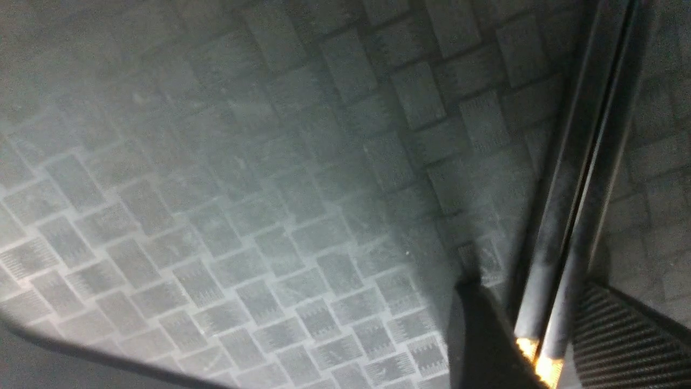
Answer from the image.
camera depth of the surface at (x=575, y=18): 9.2 centimeters
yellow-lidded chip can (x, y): Can't see any yellow-lidded chip can
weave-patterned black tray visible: Yes
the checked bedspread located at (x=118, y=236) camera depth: Checked bedspread not found
